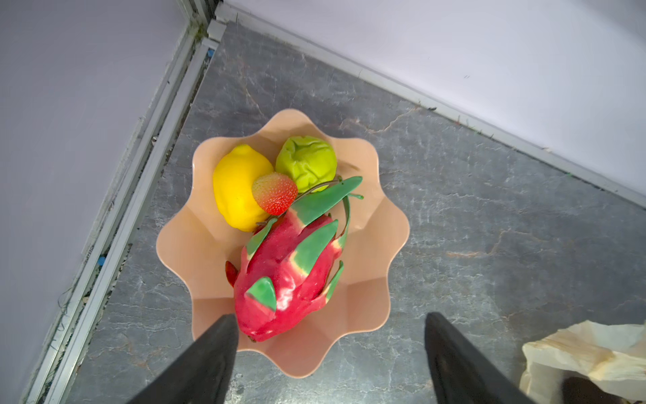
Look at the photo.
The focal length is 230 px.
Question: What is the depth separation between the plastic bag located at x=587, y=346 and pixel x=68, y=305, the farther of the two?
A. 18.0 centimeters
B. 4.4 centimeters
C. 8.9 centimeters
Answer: B

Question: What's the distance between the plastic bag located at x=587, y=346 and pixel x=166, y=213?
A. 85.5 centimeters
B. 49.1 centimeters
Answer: B

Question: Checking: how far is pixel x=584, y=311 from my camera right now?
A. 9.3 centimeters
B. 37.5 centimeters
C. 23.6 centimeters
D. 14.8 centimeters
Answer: B

